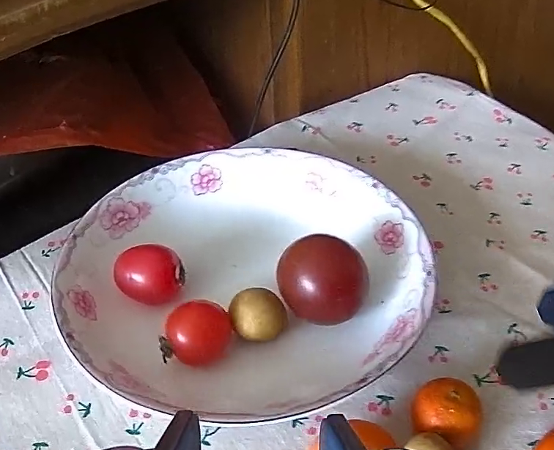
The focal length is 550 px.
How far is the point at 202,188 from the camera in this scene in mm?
318

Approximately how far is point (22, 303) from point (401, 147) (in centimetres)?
26.5

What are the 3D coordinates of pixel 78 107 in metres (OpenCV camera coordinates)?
(-0.137, -0.085, 0.359)

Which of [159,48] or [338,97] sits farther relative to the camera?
[159,48]

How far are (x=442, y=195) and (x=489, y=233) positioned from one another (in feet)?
0.142

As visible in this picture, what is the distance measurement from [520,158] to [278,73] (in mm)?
193

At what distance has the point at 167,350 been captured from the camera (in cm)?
23.7

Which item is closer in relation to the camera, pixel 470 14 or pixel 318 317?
pixel 318 317

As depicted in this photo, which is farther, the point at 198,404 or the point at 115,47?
the point at 115,47

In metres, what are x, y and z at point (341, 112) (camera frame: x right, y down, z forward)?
(0.048, -0.084, 0.397)

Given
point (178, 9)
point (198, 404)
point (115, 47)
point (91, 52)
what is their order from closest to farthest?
1. point (198, 404)
2. point (91, 52)
3. point (115, 47)
4. point (178, 9)

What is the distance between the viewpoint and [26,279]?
0.920 ft

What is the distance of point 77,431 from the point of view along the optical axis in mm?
215

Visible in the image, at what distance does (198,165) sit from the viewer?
0.319 metres

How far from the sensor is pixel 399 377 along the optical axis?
23.7 cm

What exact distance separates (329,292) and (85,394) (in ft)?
0.395

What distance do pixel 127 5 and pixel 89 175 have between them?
15.6 cm

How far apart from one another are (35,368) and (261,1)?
0.308 meters

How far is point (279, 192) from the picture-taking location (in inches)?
12.50

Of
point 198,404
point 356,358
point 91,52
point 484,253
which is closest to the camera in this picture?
point 198,404

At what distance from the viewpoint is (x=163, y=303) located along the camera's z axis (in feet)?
0.864

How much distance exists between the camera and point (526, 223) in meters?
0.314

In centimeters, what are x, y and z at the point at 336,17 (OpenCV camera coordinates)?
(4.5, -15.5, 38.4)
